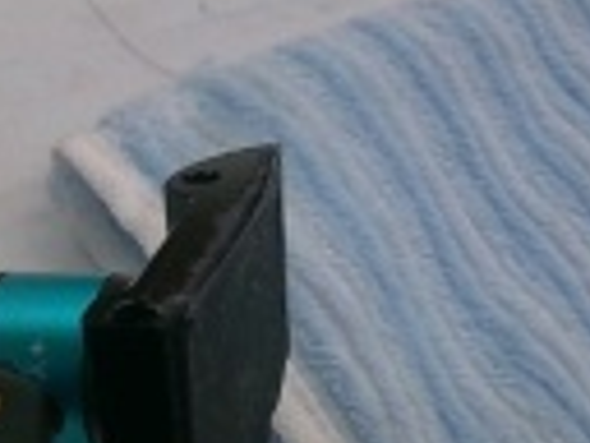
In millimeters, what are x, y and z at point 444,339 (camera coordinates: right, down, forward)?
(27, 21, 181)

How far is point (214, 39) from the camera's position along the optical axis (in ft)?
0.718

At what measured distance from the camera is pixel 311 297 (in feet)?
0.593

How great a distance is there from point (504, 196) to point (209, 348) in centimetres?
14.0

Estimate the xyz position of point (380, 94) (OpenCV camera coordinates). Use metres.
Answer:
(0.019, -0.027, 0.215)

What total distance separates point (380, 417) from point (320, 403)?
1.0 centimetres

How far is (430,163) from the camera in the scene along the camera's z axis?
0.209 metres

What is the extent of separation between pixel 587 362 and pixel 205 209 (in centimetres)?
11.7

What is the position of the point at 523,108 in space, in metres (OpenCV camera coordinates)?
(0.053, -0.026, 0.226)

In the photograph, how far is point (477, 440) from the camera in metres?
0.169

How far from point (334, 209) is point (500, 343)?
0.134 ft

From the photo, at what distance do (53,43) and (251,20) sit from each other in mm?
43

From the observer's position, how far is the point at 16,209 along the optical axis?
0.180m

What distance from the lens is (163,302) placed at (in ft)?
0.240

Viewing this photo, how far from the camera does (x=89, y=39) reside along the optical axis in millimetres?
211

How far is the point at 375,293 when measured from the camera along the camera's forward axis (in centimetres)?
18.4

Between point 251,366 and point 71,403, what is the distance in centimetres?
1.6

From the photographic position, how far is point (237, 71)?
0.679 ft
